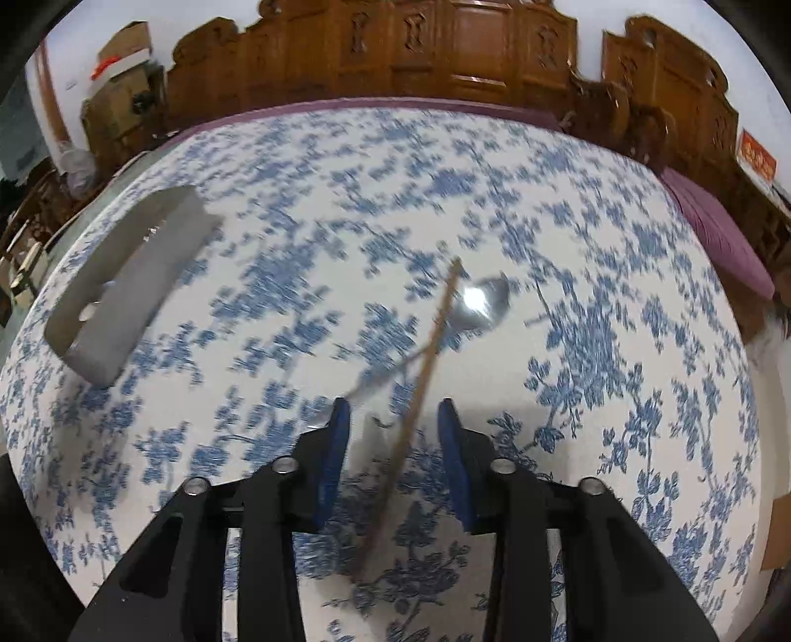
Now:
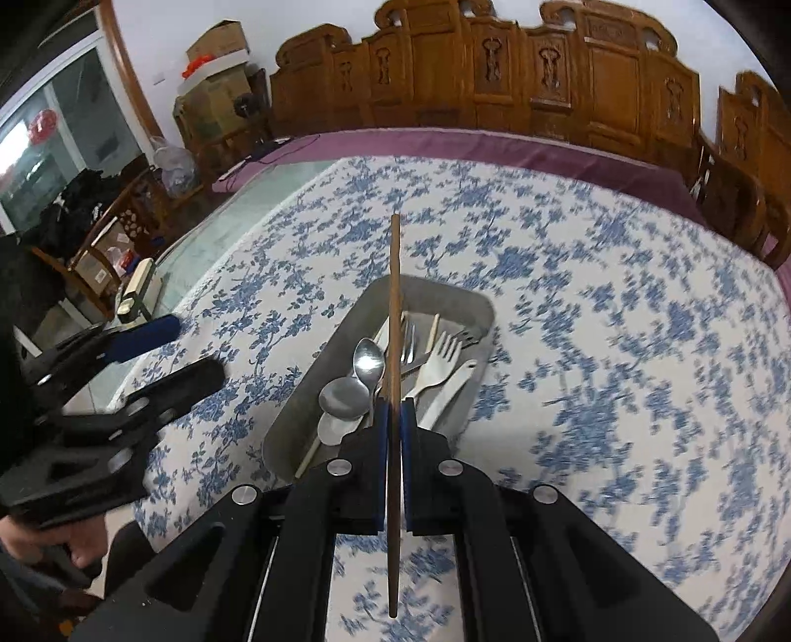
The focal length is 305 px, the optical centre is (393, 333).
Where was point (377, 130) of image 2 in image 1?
[253, 112]
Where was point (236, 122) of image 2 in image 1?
[132, 120]
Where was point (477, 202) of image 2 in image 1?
[271, 139]
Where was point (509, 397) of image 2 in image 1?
[210, 264]
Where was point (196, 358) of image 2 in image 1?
[51, 304]
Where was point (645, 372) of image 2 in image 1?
[374, 221]
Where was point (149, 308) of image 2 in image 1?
[35, 283]
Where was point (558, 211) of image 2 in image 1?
[344, 129]
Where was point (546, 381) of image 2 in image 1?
[247, 245]
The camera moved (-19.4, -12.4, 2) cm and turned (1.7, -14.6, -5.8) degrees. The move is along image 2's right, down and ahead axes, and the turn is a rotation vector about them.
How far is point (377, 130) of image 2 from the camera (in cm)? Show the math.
In image 1: (253, 112)
Lens distortion: too large to triangulate
Depth ≈ 114.1 cm
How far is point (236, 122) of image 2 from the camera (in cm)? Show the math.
In image 1: (132, 120)
Lens distortion: too large to triangulate
Depth ≈ 125.3 cm
